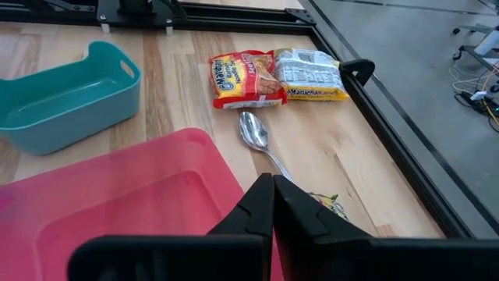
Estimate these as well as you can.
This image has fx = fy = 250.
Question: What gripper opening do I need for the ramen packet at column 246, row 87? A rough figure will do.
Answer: Probably around 9 cm.

